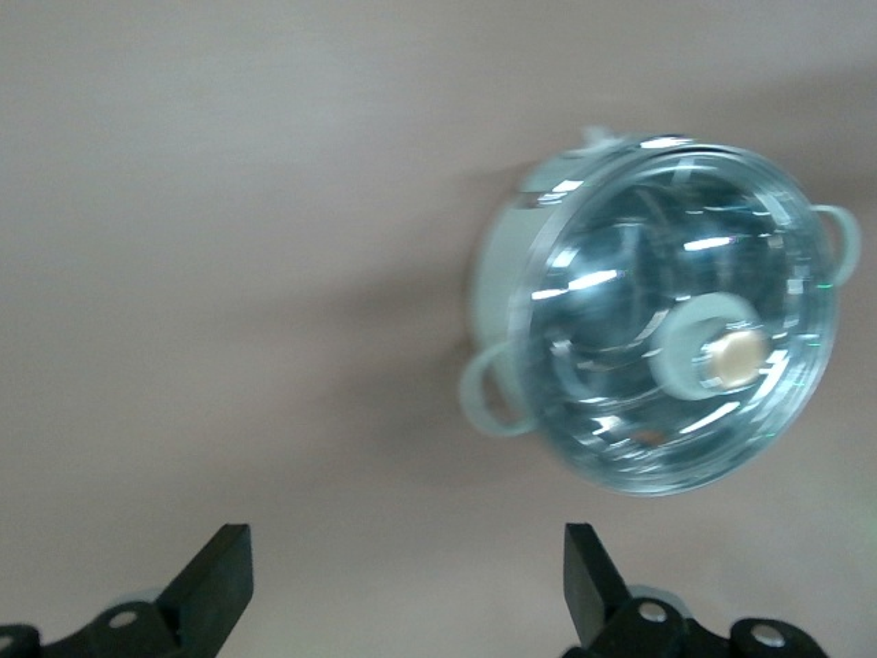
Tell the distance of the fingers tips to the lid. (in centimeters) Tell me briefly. Close to 23.1 cm.
